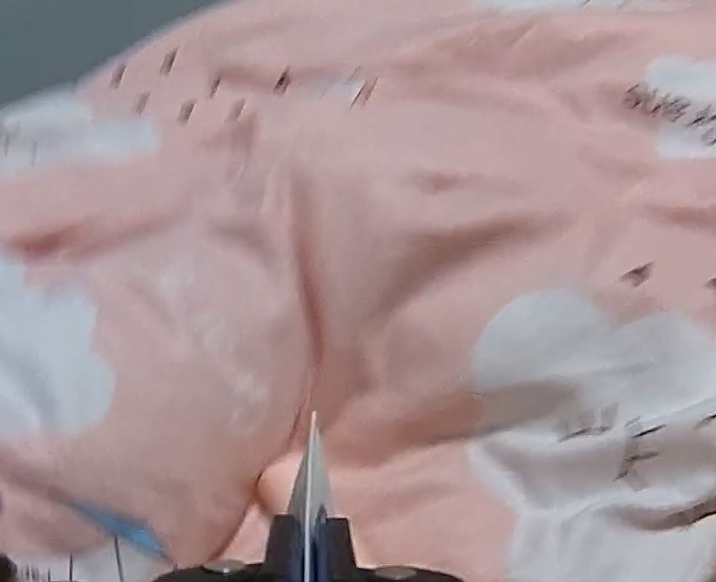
Between pixel column 213, row 257 and pixel column 387, row 91, the one lying at greater depth is pixel column 387, row 91.
As the crow flies, pixel column 132, row 353 to pixel column 213, row 257 is seven centimetres.
For pixel column 482, row 108 versus pixel column 406, row 70, closer to the camera is pixel column 482, row 108.
